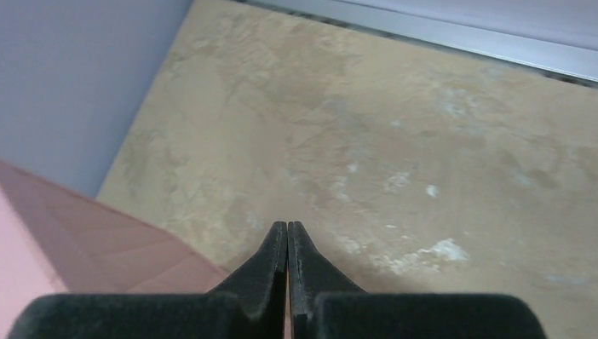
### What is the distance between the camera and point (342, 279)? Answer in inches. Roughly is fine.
3

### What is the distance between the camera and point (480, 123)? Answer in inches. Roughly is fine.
11

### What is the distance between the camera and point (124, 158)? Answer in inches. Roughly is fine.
25

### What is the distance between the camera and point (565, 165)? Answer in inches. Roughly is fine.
10

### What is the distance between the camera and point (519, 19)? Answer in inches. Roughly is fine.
11

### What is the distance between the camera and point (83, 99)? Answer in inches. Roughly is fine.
25

